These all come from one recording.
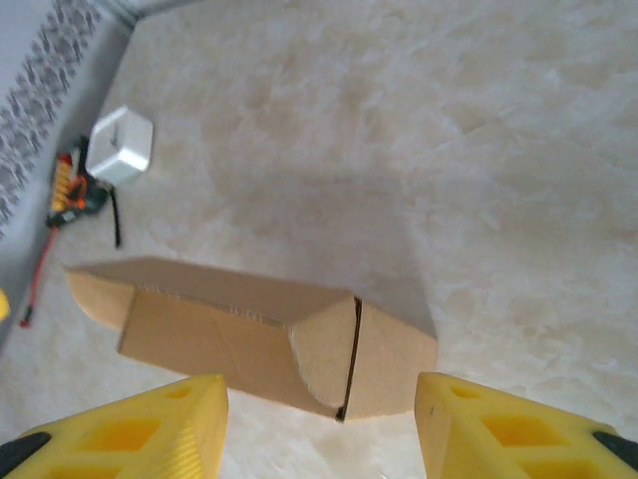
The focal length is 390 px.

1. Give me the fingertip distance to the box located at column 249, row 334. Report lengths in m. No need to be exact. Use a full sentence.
The separation between the fingertips and the box located at column 249, row 334 measures 0.10m.
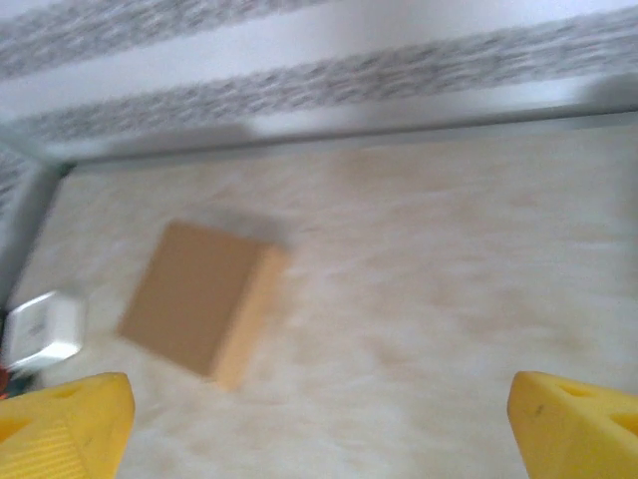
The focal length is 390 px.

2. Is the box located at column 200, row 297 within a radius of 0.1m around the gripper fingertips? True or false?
False.
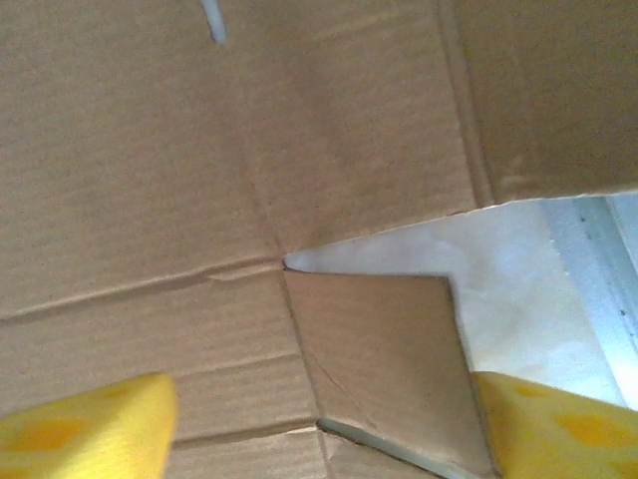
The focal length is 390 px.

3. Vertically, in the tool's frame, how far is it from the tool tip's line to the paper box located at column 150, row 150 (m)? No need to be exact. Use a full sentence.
In the wrist view, the vertical jog that puts the tool tip in line with the paper box located at column 150, row 150 is 0.05m up.
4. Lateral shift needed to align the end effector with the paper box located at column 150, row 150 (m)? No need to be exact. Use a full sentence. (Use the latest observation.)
The left-right offset of the paper box located at column 150, row 150 with respect to the end effector is 0.05m to the left.
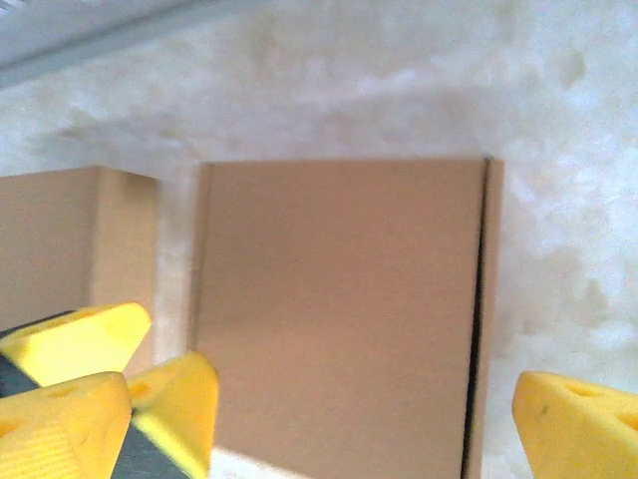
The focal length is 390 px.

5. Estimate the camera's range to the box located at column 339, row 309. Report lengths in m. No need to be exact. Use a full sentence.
In this image, the depth of the box located at column 339, row 309 is roughly 0.18m.
